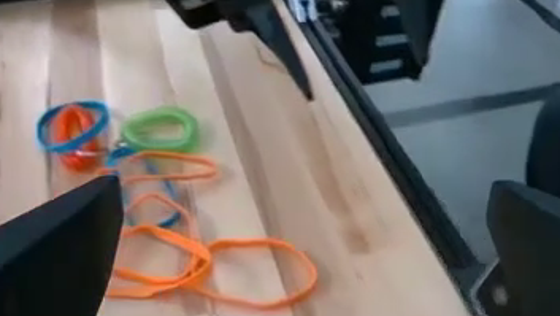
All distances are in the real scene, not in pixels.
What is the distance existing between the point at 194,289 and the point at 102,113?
162 millimetres

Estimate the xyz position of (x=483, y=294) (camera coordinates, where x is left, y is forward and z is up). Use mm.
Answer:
(-104, 273, -70)

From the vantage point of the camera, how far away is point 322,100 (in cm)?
40.8

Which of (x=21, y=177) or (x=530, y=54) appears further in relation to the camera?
(x=530, y=54)

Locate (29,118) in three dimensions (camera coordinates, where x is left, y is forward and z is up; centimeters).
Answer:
(19.0, 37.9, 3.0)

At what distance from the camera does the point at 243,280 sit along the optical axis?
0.975ft

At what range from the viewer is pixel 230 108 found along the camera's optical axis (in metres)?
0.396

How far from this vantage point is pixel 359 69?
0.688 m

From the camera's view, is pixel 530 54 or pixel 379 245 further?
pixel 530 54

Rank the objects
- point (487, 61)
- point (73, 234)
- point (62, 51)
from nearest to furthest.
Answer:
point (73, 234) < point (62, 51) < point (487, 61)

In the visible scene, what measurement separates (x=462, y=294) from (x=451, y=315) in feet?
0.051

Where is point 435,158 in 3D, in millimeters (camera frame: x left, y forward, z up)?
(-464, 1561, 2)

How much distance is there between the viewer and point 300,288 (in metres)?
0.295

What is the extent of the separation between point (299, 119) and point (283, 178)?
0.060m

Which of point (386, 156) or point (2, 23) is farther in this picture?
point (2, 23)

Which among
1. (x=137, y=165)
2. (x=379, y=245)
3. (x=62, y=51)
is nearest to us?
(x=379, y=245)

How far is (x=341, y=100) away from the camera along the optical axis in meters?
0.409

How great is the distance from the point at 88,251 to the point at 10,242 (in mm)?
17

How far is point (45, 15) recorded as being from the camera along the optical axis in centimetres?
47.8

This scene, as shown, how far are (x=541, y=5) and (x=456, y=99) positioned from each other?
856 mm

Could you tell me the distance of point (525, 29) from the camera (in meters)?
2.085

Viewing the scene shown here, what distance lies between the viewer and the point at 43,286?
7.7 centimetres

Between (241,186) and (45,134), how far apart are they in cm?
15.1
